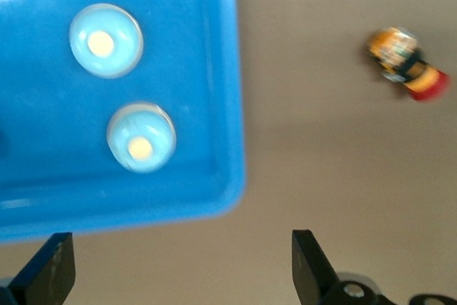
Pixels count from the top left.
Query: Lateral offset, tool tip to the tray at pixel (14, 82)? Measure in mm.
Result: left 169 millimeters
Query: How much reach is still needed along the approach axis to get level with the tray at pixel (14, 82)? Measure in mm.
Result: 194 millimeters
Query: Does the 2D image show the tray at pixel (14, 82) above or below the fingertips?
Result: above
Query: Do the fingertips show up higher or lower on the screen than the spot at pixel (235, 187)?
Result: lower
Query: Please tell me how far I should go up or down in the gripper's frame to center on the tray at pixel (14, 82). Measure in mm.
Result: up 57 millimeters
